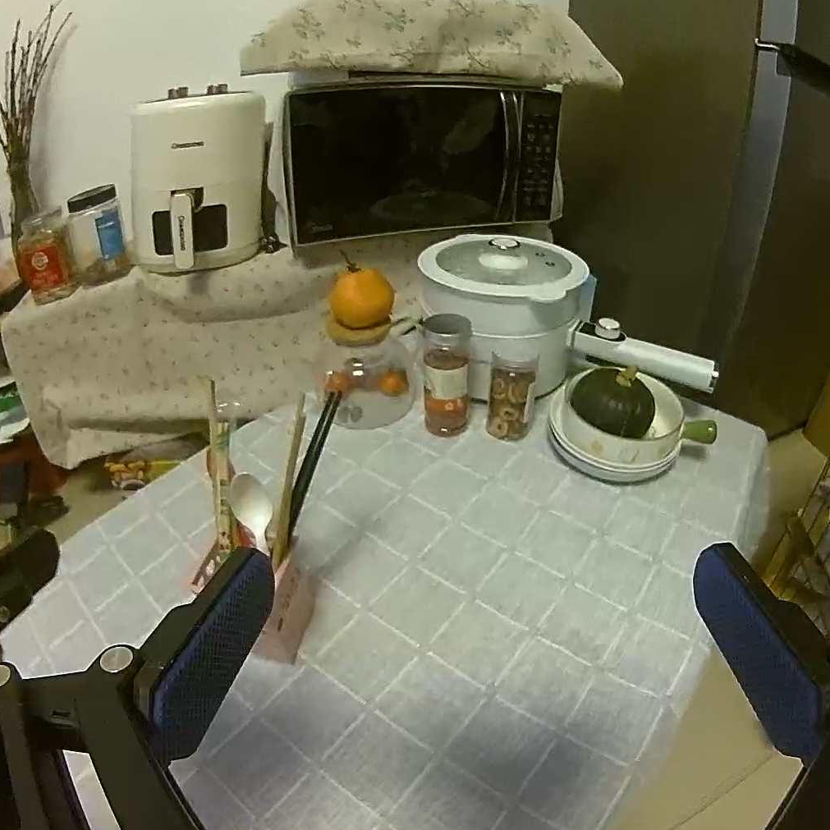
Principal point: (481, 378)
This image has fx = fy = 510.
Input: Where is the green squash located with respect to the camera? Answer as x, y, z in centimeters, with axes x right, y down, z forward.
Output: [14.4, -0.5, 56.1]
